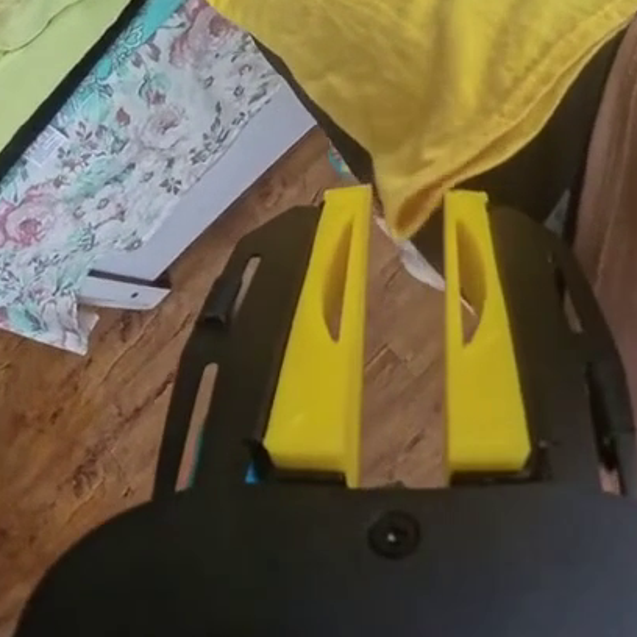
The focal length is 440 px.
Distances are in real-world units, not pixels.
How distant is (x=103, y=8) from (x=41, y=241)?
345mm

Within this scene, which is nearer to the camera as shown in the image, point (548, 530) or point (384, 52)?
point (548, 530)

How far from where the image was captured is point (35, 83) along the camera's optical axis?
16.20 inches

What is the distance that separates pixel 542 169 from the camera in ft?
0.564

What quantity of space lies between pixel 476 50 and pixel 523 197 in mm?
81

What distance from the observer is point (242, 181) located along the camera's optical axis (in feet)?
2.841

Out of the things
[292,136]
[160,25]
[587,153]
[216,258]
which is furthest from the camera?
[216,258]

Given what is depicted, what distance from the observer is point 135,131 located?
52.8 centimetres

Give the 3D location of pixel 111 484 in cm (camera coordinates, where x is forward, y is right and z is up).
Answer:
(111.6, -55.1, -46.1)

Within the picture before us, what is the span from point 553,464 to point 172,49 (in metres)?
0.557

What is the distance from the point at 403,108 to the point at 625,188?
0.118 meters

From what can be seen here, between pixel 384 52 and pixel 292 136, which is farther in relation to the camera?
pixel 292 136

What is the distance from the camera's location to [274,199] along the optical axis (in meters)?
0.967

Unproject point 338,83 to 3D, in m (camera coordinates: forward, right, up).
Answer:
(0.237, 0.008, 0.138)

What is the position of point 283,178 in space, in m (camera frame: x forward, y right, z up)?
(0.958, -0.084, 0.306)

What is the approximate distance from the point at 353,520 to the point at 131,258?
0.868 meters

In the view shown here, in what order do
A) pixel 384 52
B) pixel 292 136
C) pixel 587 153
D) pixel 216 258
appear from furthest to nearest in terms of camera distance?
pixel 216 258
pixel 292 136
pixel 384 52
pixel 587 153

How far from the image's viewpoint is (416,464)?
0.868 meters

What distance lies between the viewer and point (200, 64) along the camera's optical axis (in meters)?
0.500

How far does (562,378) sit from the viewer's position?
70 mm

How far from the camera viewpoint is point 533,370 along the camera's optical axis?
7.3 cm

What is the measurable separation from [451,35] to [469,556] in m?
0.228

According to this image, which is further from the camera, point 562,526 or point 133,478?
point 133,478
